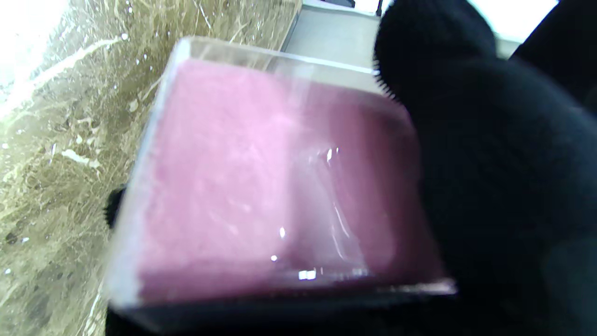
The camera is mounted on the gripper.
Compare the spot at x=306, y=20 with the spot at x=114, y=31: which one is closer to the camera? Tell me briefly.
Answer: Looks like the spot at x=114, y=31.
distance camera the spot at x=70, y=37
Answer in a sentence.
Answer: It's about 7.3 inches away.
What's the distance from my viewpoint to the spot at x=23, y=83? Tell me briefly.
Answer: Around 6.5 inches.
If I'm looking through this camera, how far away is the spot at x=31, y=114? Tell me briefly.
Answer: Looks like 6.9 inches.
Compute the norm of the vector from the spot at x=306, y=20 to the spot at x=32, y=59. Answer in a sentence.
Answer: I get 38.4 inches.
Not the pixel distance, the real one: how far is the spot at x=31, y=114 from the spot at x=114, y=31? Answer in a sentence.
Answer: My estimate is 3.9 inches.
